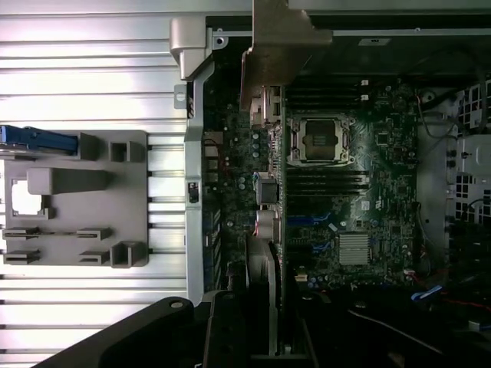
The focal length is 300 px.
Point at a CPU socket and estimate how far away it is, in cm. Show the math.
Position in the image: (319, 137)
Opposite edges: (291, 140), (348, 140)
Span in the image = 348 - 291 = 57 px
Physical span ≈ 8.2 cm
Depth = focal length × physical span / span in the image = 300 × 8.2 / 57 = 43.2 cm
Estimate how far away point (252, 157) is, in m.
0.44
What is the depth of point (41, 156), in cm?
45.5
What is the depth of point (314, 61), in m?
0.38
